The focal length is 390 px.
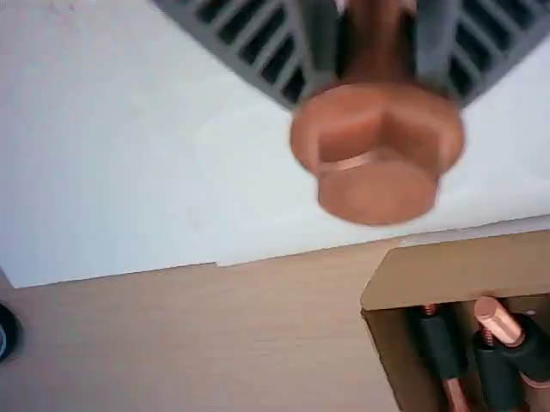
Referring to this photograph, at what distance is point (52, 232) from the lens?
255 mm

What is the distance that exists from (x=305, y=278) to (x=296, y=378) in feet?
0.23

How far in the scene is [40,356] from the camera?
23.1 cm

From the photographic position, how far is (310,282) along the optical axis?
298 millimetres

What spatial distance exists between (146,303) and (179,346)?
1.39 inches

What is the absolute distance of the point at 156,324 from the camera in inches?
10.09

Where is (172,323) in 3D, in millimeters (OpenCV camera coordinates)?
(-62, 81, 260)

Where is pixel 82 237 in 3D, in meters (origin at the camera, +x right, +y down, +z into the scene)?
(-0.121, 0.024, 0.260)

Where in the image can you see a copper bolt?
(377, 154)

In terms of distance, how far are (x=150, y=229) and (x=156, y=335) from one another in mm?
70

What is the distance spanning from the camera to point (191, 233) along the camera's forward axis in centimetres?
27.8

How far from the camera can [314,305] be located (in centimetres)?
29.5

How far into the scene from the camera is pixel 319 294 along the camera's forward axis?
0.975 feet

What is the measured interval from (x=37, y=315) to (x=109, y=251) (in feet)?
0.18

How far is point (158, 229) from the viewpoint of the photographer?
0.27 metres
